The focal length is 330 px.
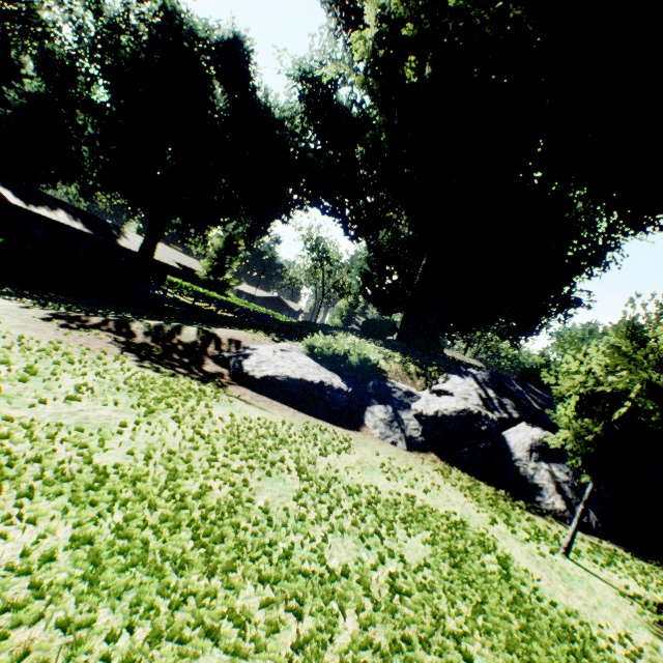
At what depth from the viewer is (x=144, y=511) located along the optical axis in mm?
3346

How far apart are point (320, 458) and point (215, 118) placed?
34481 mm

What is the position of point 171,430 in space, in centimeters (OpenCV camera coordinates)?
(-252, 156, 521)

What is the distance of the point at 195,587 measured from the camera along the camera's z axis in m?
2.66

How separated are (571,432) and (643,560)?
15.5 feet

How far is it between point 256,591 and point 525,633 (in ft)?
9.89

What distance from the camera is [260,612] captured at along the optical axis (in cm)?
273

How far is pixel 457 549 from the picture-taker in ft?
15.7

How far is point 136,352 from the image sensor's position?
28.2ft

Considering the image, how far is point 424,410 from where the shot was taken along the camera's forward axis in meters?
10.0

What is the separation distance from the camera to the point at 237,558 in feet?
10.5

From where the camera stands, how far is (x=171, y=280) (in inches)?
2036

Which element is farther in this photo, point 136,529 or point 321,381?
point 321,381

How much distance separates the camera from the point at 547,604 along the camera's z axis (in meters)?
4.33

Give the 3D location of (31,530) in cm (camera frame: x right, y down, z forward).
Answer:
(-242, 161, 268)

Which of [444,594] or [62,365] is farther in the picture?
[62,365]

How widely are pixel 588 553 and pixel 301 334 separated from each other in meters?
10.9

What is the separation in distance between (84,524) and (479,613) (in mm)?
4147

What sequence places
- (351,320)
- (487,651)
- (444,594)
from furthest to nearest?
(351,320) > (444,594) > (487,651)

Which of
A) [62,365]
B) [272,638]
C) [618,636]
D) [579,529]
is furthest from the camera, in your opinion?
[579,529]

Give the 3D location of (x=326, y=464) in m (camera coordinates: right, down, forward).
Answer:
(-0.09, 2.47, 6.16)

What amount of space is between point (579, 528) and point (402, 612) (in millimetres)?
7316

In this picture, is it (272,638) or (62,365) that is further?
(62,365)
